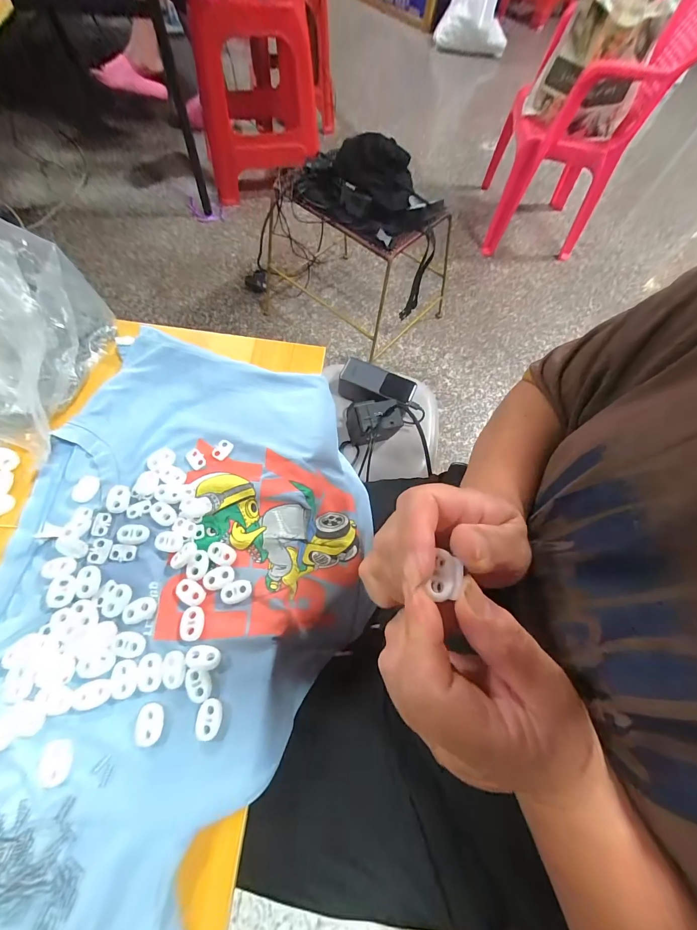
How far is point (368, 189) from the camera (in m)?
0.664
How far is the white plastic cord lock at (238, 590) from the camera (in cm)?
25.1
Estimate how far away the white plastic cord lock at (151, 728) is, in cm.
21.8
